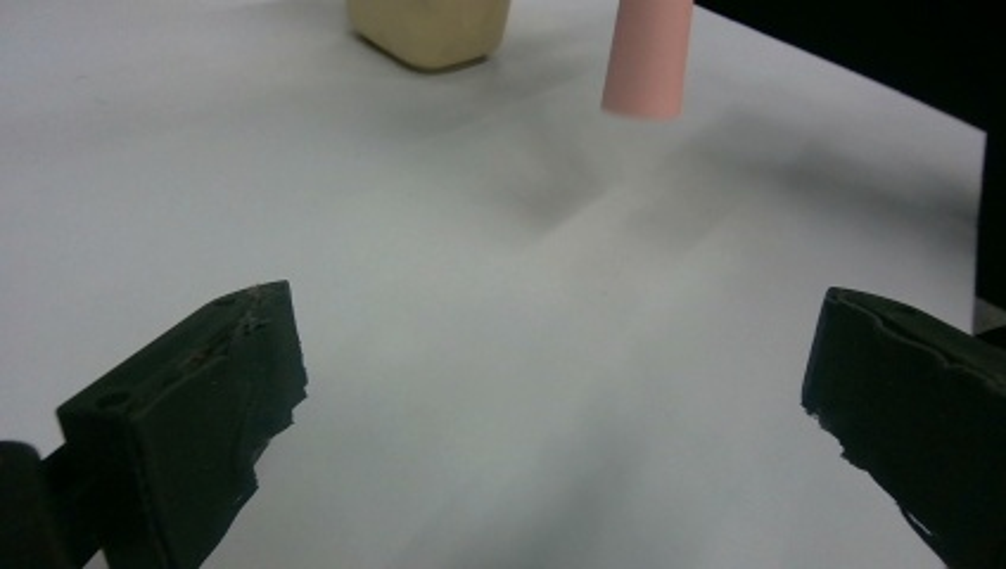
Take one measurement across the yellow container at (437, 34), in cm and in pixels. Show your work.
Physical span ≈ 8.7 cm
Edges: (361, 35), (501, 35)
Span in pixels = 501 - 361 = 140 px
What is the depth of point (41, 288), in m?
0.163
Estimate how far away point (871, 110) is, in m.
0.429
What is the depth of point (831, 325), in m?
0.080
